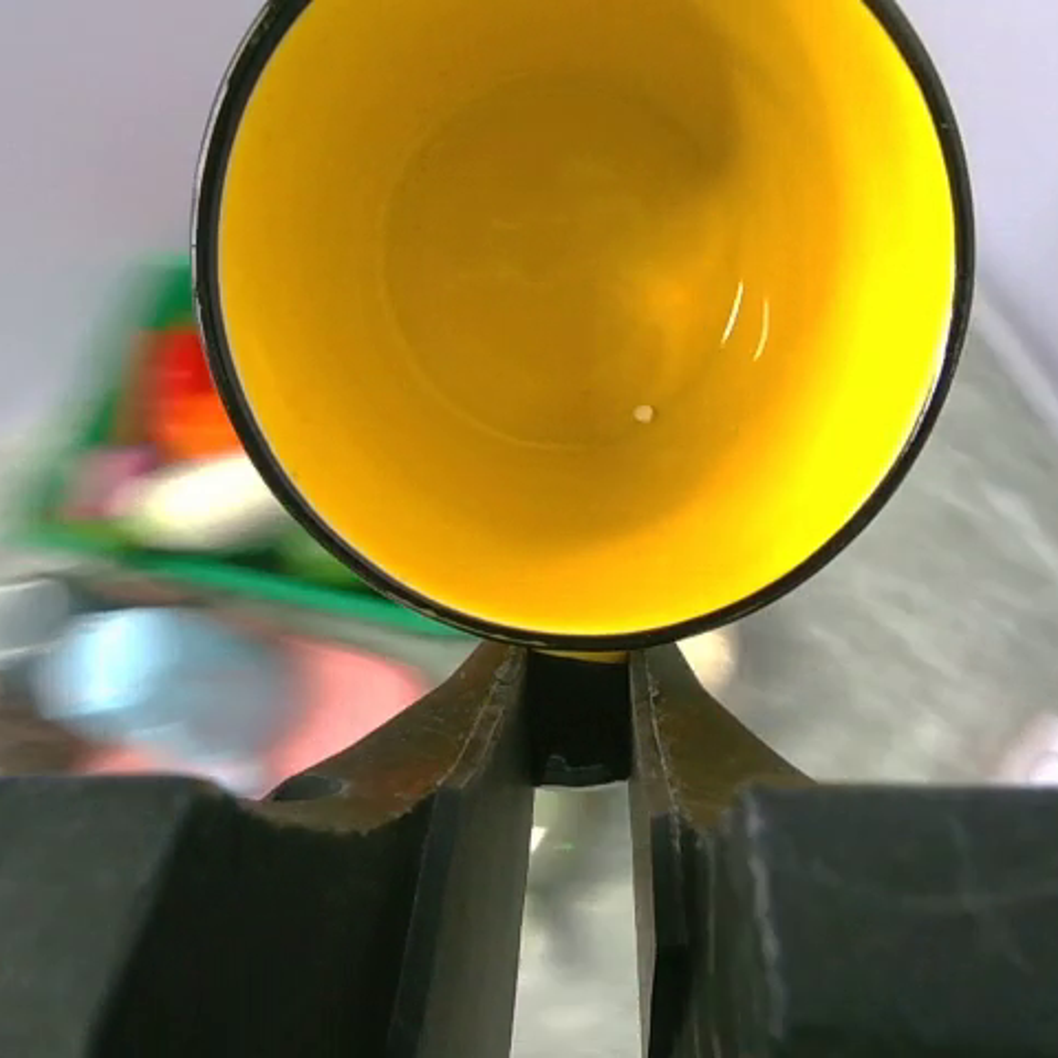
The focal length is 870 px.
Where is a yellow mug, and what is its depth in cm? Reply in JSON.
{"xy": [585, 287], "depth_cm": 15.0}
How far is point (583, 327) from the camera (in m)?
0.151
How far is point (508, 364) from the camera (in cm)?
15.1
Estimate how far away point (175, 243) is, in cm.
65.8
